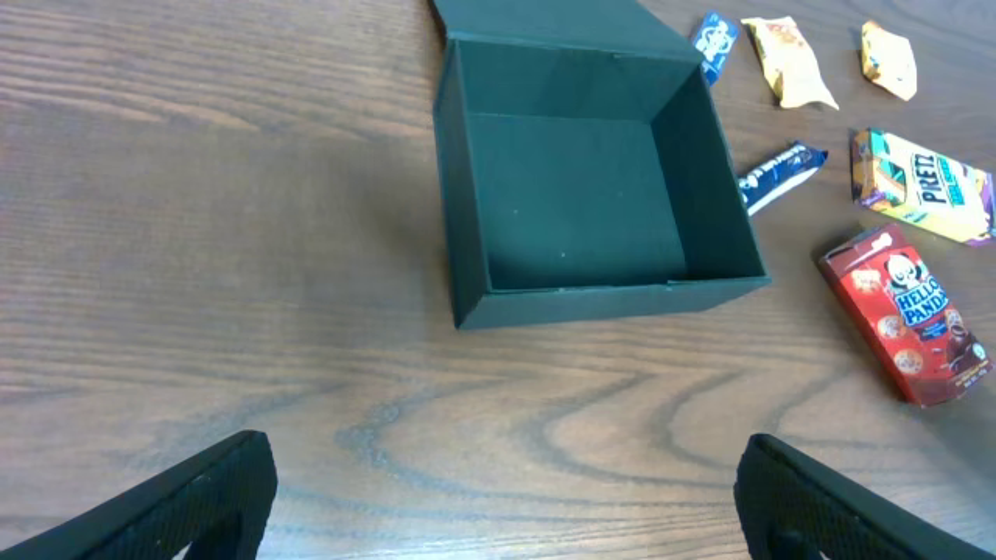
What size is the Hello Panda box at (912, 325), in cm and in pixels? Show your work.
True size ~ 14.6 cm
Edges: (854, 240), (960, 396)
Size in pixels = sqrt((960 - 854)**2 + (396 - 240)**2) = 189 px
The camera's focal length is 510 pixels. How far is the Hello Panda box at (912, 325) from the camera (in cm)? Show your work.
Distance from the camera = focal length * true size / size in pixels = 510 * 14.6 / 189 = 39.4 cm
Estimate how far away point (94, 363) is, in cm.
28.9
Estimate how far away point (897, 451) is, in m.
0.41
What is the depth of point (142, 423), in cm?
28.6
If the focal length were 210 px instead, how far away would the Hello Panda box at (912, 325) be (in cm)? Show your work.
Distance from the camera = focal length * true size / size in pixels = 210 * 14.6 / 189 = 16.2 cm
